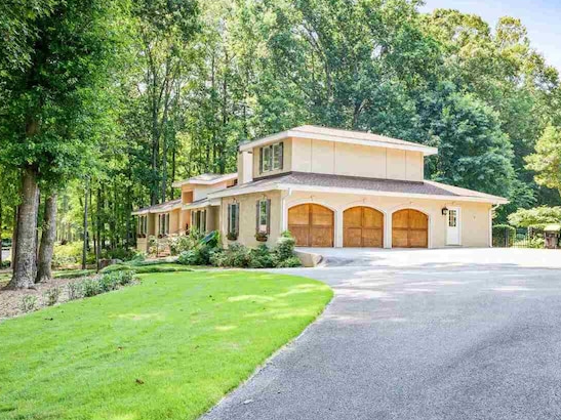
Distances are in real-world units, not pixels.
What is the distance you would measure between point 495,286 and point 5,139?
13349 mm

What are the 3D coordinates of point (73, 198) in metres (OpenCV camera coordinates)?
(-17.44, -0.99, 41.25)

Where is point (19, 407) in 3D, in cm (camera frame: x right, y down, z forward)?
(-227, 172, 427)

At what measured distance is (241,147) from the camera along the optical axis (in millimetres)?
26556

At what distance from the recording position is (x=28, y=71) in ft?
45.1

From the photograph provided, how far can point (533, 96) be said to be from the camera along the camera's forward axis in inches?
1863

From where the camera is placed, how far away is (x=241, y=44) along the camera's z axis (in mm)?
40947

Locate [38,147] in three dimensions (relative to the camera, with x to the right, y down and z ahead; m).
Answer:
(-6.56, -1.71, 13.29)

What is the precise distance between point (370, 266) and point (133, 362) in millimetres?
10523

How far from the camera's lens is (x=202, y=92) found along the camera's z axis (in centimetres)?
4247

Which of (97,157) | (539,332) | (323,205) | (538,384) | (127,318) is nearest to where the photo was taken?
(538,384)

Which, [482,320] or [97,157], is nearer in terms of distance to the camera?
[482,320]

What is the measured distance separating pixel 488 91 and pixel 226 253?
1348 inches

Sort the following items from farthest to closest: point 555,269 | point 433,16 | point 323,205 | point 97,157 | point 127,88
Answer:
1. point 433,16
2. point 127,88
3. point 323,205
4. point 97,157
5. point 555,269

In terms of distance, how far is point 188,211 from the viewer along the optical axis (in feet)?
109

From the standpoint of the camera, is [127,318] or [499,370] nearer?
[499,370]

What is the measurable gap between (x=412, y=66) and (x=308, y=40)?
9.18 m

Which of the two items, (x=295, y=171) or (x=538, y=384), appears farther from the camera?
(x=295, y=171)

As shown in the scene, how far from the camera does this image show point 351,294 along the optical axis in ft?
30.1

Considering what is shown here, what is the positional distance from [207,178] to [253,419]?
29.2m

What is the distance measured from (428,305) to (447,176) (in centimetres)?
2980

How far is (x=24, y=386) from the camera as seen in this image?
480 centimetres

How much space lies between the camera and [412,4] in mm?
41406
